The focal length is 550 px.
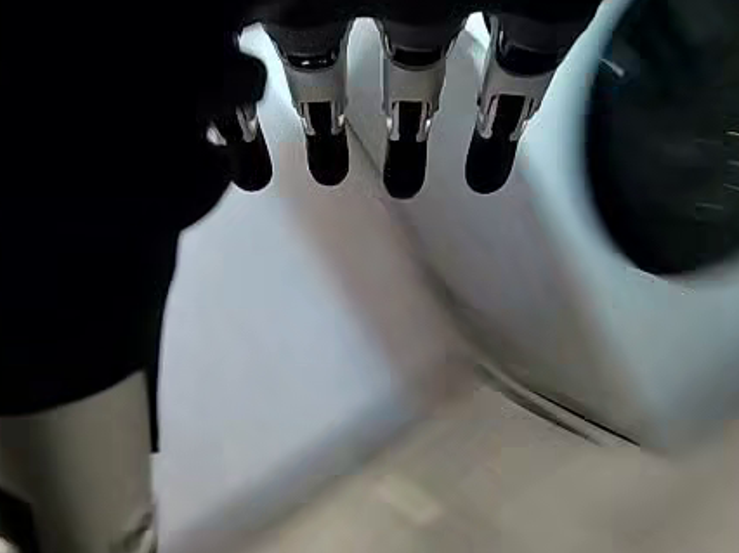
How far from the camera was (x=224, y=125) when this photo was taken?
0.14m

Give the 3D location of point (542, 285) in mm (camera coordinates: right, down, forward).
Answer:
(248, 13, 786)

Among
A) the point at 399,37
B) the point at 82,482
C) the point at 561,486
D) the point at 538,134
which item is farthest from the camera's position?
the point at 561,486

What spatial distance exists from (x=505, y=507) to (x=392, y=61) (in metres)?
0.92

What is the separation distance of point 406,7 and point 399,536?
40.69 inches

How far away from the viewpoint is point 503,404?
3.755 ft

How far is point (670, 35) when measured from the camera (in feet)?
2.42

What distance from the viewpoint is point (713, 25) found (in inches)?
30.09

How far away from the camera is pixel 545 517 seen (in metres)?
0.85

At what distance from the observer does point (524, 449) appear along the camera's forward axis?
3.280ft

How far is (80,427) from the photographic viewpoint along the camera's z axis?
7.4 cm

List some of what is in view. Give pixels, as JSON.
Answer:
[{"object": "white round-windowed machine", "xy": [703, 160]}]

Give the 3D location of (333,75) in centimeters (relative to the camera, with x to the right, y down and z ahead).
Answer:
(-0.9, -5.0, 13.8)

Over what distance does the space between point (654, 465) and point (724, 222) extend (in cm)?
37.6

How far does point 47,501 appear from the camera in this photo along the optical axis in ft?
0.25

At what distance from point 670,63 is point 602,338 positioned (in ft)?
1.23

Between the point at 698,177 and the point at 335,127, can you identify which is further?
the point at 698,177

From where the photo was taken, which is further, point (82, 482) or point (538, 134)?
point (538, 134)
